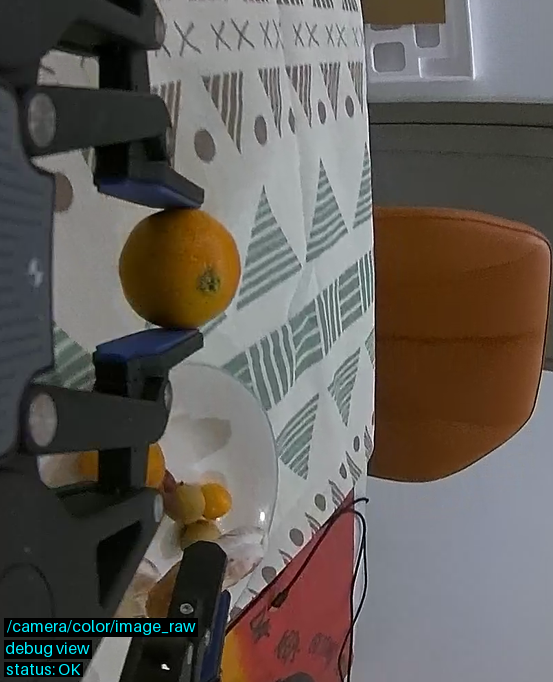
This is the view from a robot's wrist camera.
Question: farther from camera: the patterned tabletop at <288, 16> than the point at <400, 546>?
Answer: No.

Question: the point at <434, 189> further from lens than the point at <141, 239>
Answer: Yes.

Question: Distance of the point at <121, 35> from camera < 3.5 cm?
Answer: No.

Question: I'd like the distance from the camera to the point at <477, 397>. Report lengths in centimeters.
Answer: 79 cm.

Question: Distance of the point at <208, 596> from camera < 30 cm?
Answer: Yes.

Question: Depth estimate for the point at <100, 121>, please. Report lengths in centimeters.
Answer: 7 cm.

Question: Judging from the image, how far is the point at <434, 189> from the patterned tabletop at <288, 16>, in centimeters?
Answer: 140 cm.

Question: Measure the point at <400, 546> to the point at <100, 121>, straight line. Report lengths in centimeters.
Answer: 116 cm.

